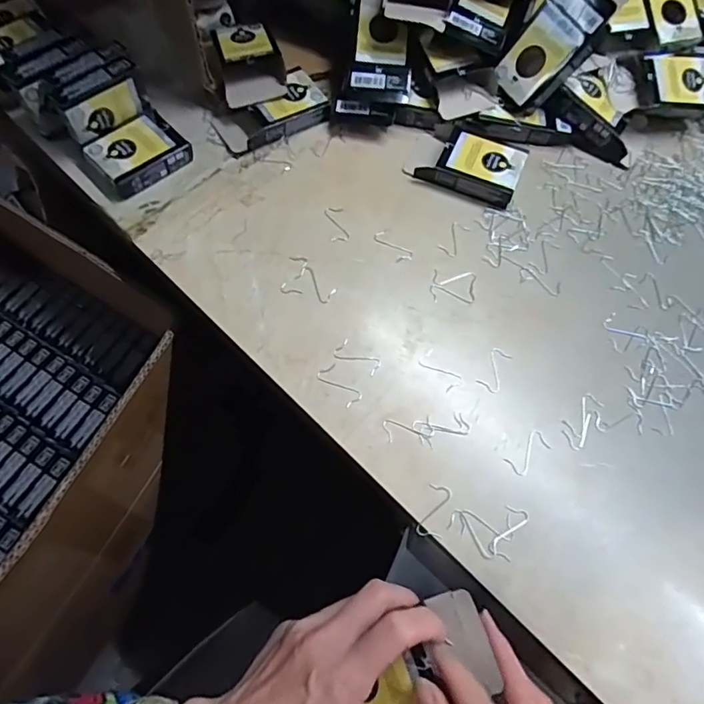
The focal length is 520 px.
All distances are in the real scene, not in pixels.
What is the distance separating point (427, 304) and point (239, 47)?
11.77 inches

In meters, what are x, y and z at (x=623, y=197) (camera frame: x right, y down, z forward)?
(0.244, -0.139, 0.469)

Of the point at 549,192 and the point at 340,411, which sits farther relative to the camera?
the point at 549,192

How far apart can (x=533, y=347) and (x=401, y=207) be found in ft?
0.54

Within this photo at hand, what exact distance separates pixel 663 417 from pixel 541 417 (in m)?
0.09

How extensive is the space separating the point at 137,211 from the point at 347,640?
36.4 centimetres

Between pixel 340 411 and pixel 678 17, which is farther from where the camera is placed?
pixel 678 17

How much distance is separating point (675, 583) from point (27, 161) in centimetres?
84.5

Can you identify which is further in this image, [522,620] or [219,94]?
[219,94]

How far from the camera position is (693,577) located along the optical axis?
335 millimetres

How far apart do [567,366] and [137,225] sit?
0.36 meters

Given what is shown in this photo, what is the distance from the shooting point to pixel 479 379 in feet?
1.27

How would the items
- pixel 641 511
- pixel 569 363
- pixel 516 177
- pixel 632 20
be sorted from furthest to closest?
1. pixel 632 20
2. pixel 516 177
3. pixel 569 363
4. pixel 641 511

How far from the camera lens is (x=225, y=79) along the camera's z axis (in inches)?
18.30

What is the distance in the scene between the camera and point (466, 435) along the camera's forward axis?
370 millimetres

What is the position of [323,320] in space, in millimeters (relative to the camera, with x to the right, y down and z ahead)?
(-22, -24, 403)

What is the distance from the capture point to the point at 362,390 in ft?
1.25

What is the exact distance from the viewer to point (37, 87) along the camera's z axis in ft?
1.39

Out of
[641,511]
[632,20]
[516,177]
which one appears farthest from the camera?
[632,20]

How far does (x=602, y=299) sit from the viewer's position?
42.1 cm

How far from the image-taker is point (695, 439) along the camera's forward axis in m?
0.37

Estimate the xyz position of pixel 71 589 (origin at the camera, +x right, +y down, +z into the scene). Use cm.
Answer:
(-25.9, 21.8, 48.1)

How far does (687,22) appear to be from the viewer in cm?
50.4
